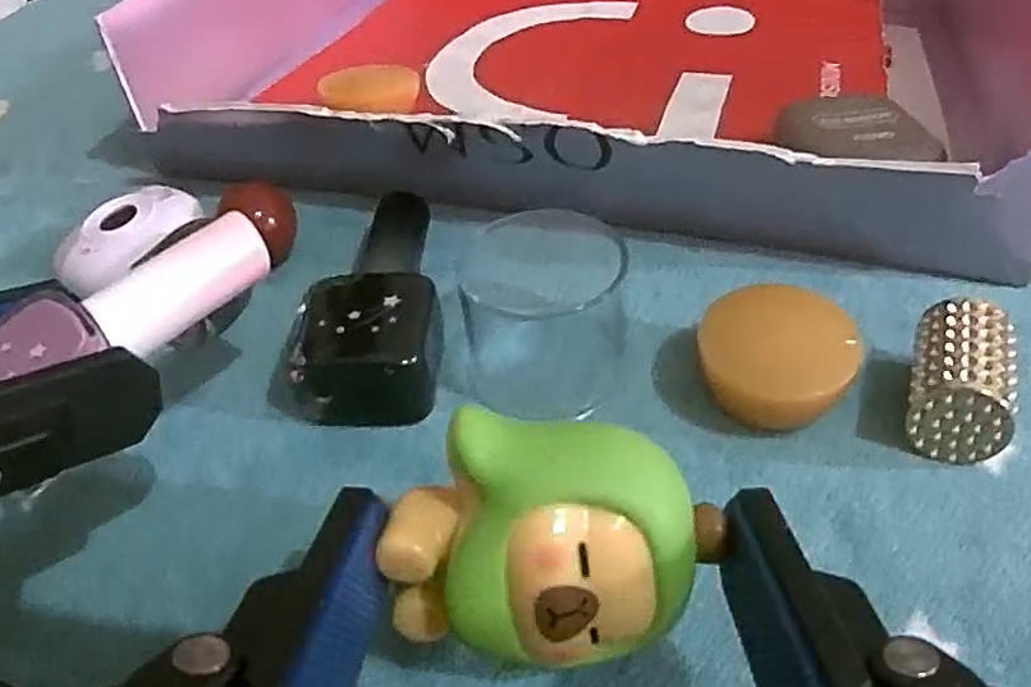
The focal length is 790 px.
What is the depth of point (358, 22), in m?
0.371
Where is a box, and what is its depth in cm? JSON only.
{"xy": [255, 5], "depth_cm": 31.2}
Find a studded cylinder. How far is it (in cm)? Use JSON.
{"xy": [958, 410], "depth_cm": 14.8}
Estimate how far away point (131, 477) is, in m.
0.169
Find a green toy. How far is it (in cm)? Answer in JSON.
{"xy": [560, 548], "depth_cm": 10.1}
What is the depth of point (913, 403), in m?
0.156
